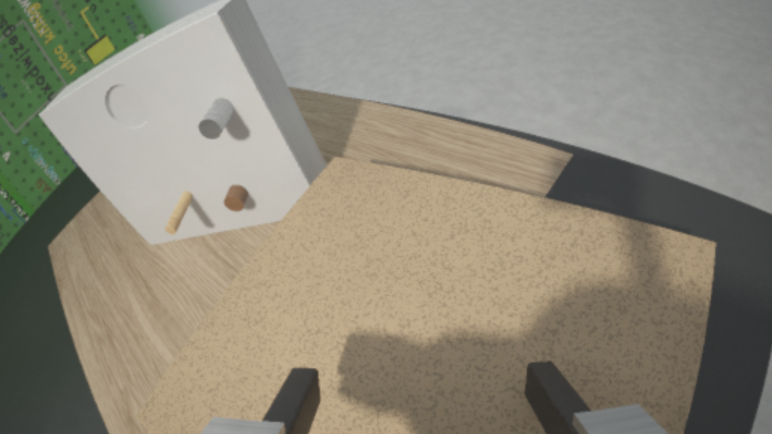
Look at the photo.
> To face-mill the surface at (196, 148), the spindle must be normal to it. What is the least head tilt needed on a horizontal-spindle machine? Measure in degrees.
0
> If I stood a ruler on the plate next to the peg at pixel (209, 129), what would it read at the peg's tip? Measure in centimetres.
2
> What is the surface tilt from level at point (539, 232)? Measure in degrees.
0
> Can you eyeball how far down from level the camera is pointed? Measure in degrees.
44
